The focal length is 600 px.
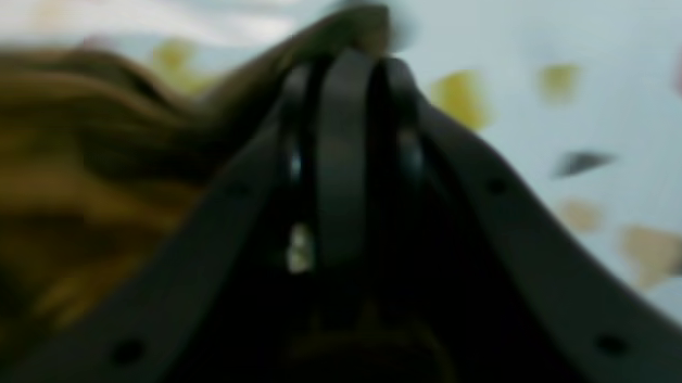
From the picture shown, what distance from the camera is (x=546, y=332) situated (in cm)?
6.0

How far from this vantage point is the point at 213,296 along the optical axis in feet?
0.216

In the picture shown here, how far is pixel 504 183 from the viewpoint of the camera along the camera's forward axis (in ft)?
0.267

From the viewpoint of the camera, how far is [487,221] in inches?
2.93

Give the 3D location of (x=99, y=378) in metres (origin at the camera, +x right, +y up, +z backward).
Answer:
(-0.022, -0.016, -0.057)

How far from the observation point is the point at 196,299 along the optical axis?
2.59 inches

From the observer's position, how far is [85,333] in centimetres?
6.2

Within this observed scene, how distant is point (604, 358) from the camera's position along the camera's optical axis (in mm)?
56

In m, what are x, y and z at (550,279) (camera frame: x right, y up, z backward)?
(0.023, -0.009, -0.066)

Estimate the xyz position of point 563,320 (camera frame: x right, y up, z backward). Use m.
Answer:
(0.022, -0.013, -0.061)

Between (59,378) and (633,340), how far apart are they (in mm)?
53

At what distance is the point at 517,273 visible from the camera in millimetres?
67

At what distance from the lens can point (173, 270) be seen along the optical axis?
7.0 centimetres
